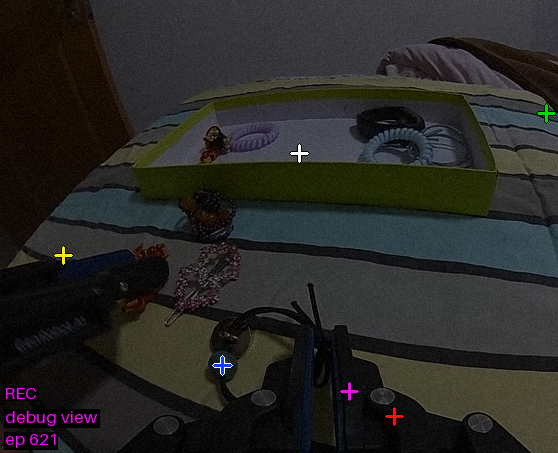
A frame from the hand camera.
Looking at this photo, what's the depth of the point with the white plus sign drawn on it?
26.7 cm.
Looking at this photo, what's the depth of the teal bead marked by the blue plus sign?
12.7 cm.
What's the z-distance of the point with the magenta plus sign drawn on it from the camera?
7.2 cm.
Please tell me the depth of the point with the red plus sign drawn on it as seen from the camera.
5.9 cm.
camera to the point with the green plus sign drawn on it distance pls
26.6 cm.
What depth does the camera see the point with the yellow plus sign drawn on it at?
24.5 cm.
